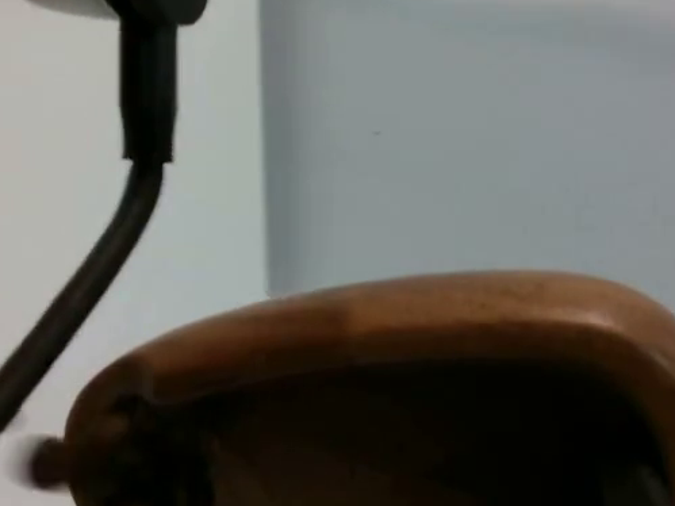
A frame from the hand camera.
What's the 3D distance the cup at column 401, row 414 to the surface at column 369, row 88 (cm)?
Approximately 46.7 cm.
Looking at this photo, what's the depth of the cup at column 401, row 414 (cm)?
Somewhere near 12.7 cm.
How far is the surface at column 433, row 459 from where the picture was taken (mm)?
Maybe 128 mm.
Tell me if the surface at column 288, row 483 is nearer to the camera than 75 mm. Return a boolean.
False
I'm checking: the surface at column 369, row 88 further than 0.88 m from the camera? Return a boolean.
False
